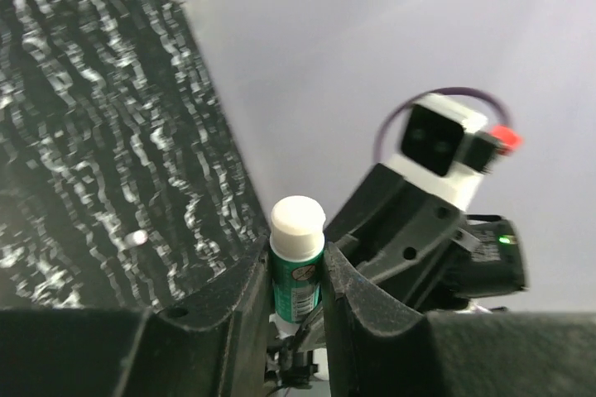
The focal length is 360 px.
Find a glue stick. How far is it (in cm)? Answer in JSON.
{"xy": [296, 239], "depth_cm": 11.7}
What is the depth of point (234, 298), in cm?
8.4
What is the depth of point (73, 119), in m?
0.493
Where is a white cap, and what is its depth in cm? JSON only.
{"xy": [296, 212], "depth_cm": 12.0}
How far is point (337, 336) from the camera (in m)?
0.088
